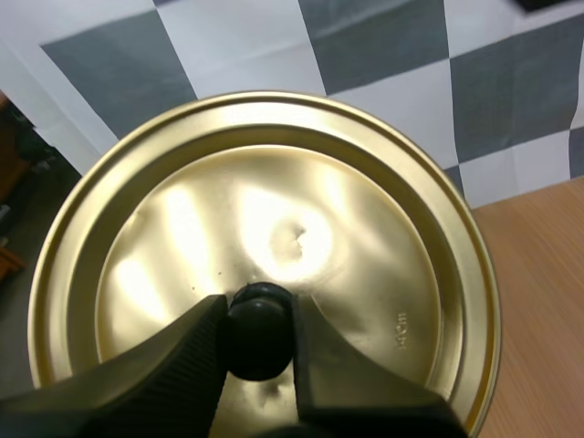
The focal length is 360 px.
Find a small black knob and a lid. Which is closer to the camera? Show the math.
Small black knob: pixel (256, 335), depth ≈ 11.1 cm
Lid: pixel (297, 192), depth ≈ 15.2 cm
Comparison: 11.1 < 15.2
Answer: small black knob
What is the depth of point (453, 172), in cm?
53.0
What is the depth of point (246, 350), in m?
0.111
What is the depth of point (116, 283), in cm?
14.8
